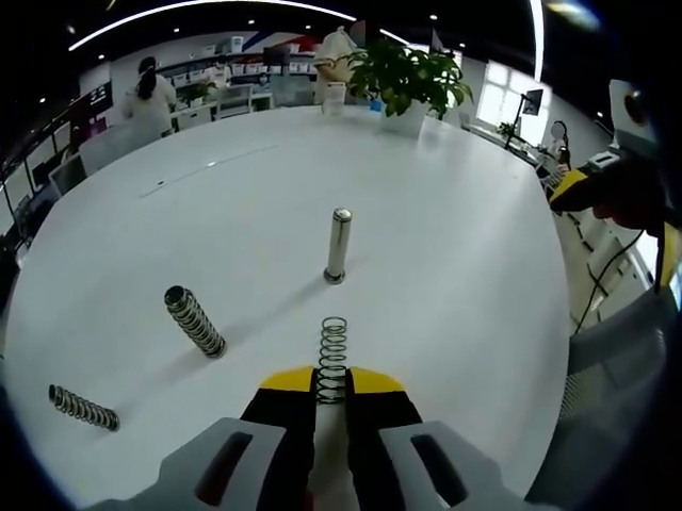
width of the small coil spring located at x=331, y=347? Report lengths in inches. I'd say 0.6 in.
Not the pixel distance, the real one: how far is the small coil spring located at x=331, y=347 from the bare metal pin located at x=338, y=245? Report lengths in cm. ~6.6 cm
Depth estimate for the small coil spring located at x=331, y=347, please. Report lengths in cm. Roughly 13.4 cm from the viewpoint.
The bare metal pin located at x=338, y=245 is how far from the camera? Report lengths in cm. About 14.8 cm from the camera.
